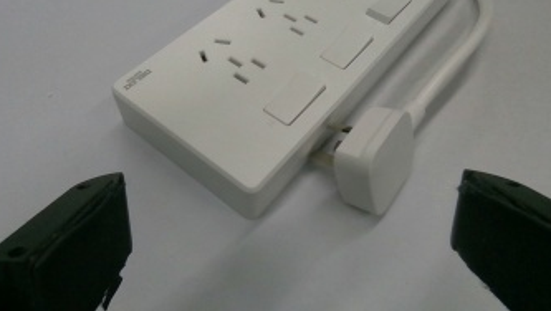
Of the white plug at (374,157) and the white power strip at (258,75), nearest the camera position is the white plug.
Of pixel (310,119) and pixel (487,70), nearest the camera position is pixel (310,119).
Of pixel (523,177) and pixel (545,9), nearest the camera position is pixel (523,177).
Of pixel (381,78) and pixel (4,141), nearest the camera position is pixel (4,141).
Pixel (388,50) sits 18.6 cm from the camera.
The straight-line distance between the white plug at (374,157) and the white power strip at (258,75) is 6.7 cm.
